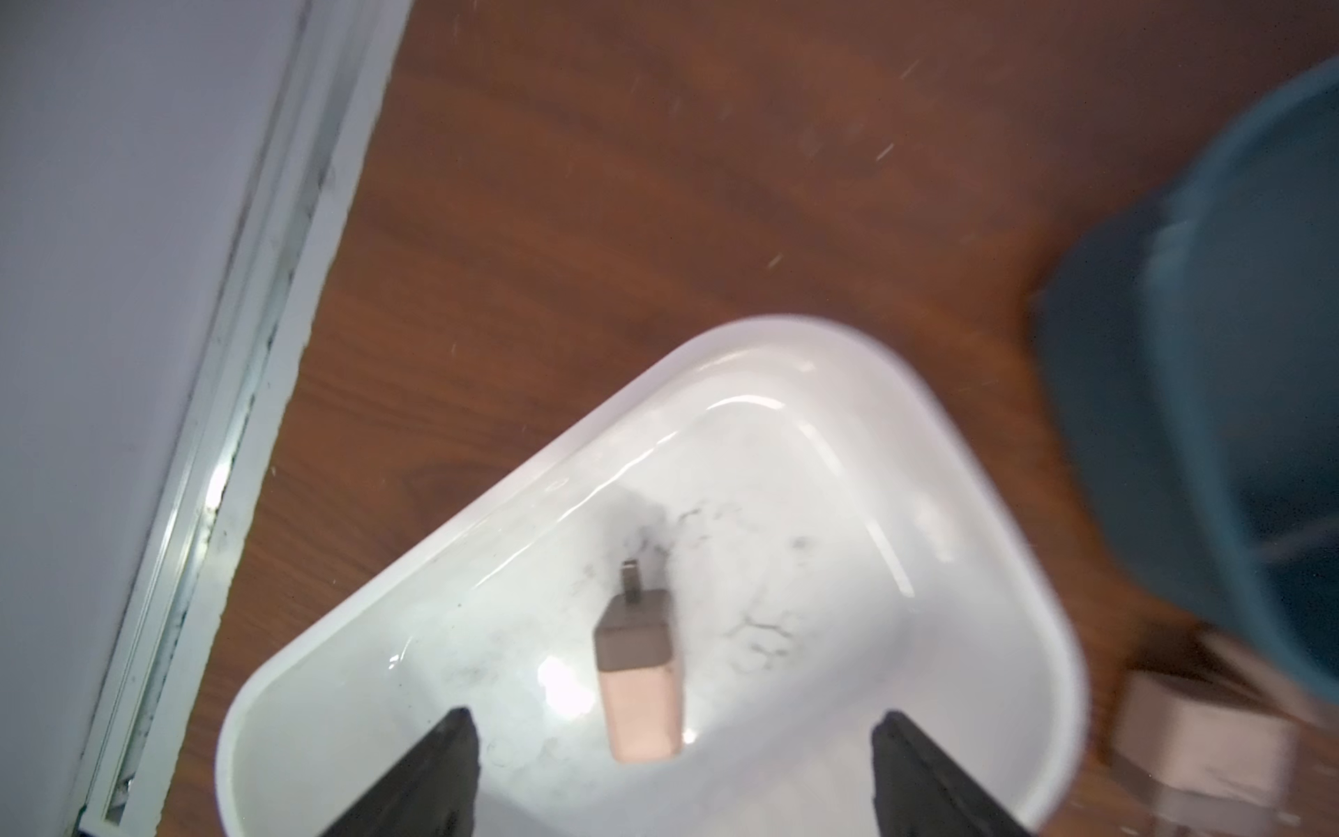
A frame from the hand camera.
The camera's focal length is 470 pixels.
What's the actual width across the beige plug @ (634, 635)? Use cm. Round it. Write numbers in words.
three centimetres

